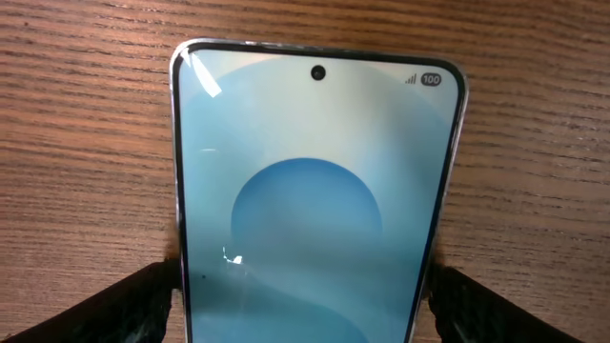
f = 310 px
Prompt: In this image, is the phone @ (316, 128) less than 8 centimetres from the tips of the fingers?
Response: Yep

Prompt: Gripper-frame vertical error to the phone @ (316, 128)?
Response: 4.7 centimetres up

